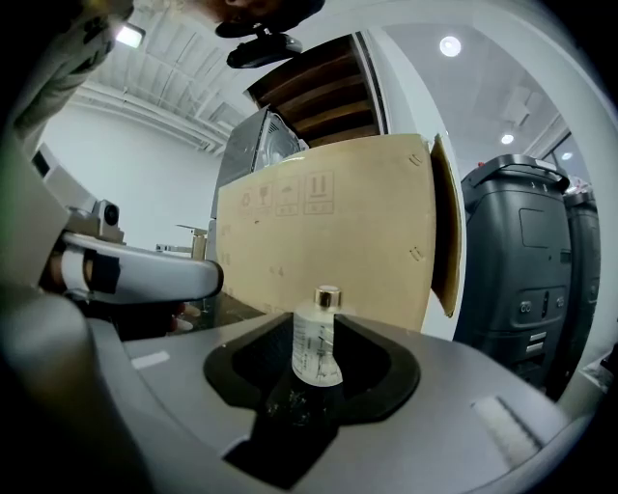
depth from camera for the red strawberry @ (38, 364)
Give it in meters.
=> No red strawberry in view.
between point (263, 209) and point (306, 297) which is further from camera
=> Point (263, 209).
